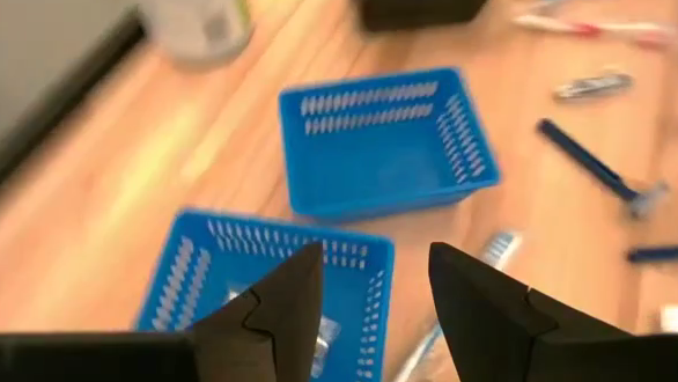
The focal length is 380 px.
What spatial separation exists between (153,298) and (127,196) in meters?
0.135

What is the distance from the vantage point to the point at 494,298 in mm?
70

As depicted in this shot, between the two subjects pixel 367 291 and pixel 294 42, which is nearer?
pixel 367 291

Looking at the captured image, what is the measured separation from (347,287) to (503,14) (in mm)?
357

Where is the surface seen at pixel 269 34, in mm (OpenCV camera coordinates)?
(-77, -173, 416)

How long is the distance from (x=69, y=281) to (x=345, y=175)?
0.240 metres

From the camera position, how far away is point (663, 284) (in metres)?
0.289

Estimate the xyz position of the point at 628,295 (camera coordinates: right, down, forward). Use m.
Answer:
(0.227, 0.082, 0.286)

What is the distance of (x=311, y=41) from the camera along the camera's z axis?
41.1cm

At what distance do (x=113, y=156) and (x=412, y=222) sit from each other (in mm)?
280

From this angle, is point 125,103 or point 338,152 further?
point 125,103

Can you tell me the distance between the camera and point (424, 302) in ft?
0.942

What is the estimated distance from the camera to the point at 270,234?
0.886 feet

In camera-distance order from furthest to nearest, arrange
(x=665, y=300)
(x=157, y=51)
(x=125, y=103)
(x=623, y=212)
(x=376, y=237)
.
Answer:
(x=157, y=51)
(x=125, y=103)
(x=623, y=212)
(x=665, y=300)
(x=376, y=237)

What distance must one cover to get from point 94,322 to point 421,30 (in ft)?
1.361

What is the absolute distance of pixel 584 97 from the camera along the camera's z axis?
1.214 feet

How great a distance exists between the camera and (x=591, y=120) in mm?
358

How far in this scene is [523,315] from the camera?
0.063 meters

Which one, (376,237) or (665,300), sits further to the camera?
(665,300)

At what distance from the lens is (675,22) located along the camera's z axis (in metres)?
0.414

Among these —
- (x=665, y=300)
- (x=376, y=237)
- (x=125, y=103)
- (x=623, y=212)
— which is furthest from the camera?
(x=125, y=103)

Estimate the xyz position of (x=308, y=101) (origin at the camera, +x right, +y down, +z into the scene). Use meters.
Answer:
(-0.026, -0.075, 0.318)

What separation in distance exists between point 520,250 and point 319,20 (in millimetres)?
319
